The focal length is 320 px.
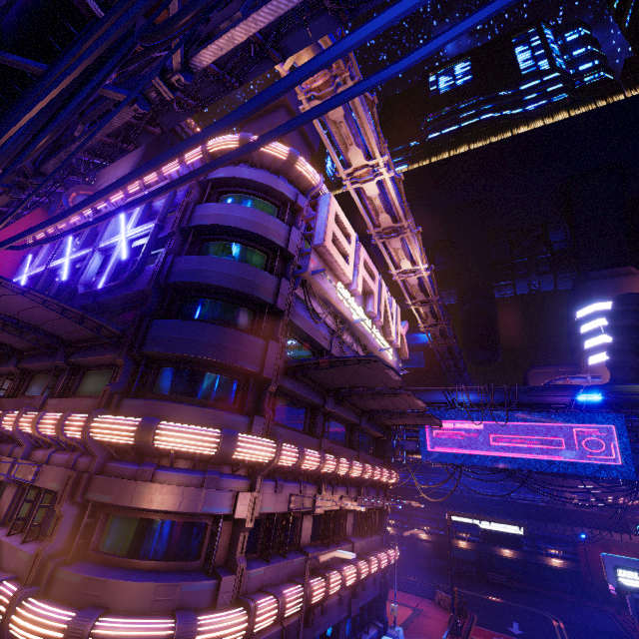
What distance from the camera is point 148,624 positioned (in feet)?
26.1

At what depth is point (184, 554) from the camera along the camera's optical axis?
9750mm

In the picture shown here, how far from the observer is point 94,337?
43.5ft

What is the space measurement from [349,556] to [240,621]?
156 inches

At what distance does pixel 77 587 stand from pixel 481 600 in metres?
36.3

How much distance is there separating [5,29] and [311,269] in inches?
428

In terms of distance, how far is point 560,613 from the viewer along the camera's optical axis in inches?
1155

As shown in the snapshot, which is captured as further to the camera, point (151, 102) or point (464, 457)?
point (464, 457)

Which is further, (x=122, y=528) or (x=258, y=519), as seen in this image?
(x=258, y=519)

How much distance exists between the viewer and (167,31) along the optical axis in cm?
318

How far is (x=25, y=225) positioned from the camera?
2566 centimetres

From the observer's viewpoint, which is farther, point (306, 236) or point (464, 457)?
point (464, 457)

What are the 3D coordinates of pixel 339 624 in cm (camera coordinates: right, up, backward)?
(104, -1550, -1623)

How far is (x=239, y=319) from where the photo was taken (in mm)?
13195

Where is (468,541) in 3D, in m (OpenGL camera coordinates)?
(19.61, -29.18, -41.97)

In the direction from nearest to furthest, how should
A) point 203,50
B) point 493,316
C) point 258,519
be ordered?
point 203,50, point 258,519, point 493,316

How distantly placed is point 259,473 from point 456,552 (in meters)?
45.2

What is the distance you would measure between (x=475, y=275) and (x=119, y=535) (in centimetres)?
8380

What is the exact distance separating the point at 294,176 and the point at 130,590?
17203mm

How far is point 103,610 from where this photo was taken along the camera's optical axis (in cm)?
809

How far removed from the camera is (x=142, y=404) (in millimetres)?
10594

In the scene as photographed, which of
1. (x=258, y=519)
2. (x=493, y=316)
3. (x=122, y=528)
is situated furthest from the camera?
(x=493, y=316)

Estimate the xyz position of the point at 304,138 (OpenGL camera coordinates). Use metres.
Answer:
(-1.07, 12.50, -22.03)
